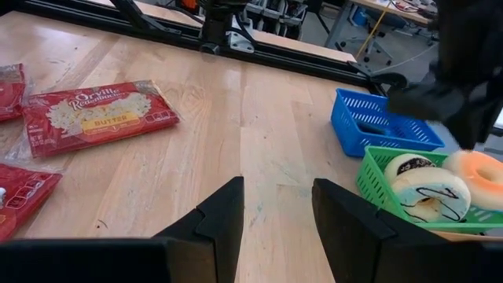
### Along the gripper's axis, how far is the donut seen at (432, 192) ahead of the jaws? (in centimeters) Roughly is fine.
14 centimeters forward.

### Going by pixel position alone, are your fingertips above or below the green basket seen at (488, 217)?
The fingertips appear above the green basket seen at (488, 217) in the photo.

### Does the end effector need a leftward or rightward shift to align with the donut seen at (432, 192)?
The answer is right.

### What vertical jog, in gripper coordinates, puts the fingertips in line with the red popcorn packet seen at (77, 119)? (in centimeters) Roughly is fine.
Move 2 centimeters down.

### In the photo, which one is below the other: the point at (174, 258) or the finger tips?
The point at (174, 258) appears below the finger tips in the photo.

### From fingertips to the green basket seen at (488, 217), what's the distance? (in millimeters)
Distance is 341 millimeters.

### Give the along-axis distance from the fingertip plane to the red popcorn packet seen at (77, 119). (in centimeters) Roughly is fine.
About 19 centimeters, forward only.

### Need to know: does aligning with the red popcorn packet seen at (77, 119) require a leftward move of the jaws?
yes

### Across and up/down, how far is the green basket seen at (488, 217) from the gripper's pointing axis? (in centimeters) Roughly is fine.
Move 27 centimeters right and 13 centimeters down.

